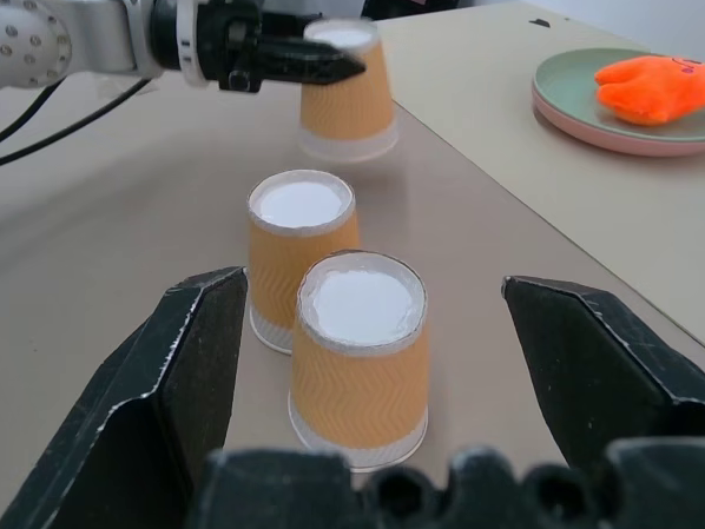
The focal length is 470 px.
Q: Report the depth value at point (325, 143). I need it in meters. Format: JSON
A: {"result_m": 0.355}
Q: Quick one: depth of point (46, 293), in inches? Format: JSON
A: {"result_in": 11.3}
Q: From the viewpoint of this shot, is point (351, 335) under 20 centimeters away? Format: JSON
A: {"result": true}
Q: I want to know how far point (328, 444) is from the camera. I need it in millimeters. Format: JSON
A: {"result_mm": 211}
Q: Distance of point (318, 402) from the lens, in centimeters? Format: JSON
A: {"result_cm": 19.4}
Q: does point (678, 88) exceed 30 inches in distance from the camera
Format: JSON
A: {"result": false}
